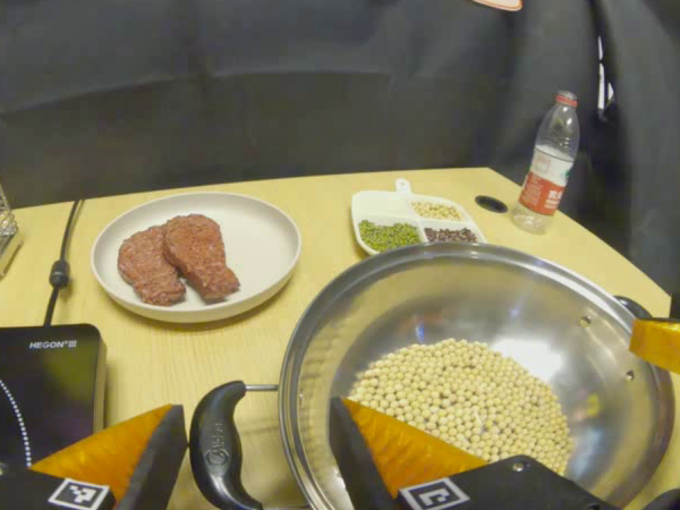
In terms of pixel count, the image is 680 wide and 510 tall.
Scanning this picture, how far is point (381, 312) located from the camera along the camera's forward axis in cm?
25.8

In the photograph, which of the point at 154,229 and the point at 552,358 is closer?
the point at 552,358

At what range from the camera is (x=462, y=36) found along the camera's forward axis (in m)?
0.560

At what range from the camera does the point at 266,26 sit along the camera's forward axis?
0.429 meters

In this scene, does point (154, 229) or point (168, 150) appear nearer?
point (154, 229)

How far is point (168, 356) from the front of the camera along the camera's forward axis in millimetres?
251

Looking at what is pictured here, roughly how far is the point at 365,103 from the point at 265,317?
45.5cm

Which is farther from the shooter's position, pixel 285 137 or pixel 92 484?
pixel 285 137

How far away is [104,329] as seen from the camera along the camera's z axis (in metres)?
0.258

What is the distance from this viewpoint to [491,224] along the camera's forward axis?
0.491 m

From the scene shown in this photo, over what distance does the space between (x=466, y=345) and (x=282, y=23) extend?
0.528 metres

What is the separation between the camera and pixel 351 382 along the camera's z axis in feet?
0.763

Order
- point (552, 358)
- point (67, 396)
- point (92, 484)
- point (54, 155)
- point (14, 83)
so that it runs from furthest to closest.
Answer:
point (54, 155) → point (14, 83) → point (552, 358) → point (67, 396) → point (92, 484)

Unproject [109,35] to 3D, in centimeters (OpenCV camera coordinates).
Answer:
(-29.3, -34.1, 33.0)

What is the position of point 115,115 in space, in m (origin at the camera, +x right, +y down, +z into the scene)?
(-0.314, -0.230, 0.410)

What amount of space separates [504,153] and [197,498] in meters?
0.884

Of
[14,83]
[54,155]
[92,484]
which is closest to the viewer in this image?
[92,484]

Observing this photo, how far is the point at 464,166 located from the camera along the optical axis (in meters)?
0.745

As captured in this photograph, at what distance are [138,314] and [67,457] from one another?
20.6 centimetres

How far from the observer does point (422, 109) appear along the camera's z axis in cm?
62.0

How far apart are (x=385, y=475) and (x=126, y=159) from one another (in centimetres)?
55.2

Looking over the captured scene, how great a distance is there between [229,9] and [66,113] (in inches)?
11.65

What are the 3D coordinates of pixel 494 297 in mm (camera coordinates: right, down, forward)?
(132, 41, 286)
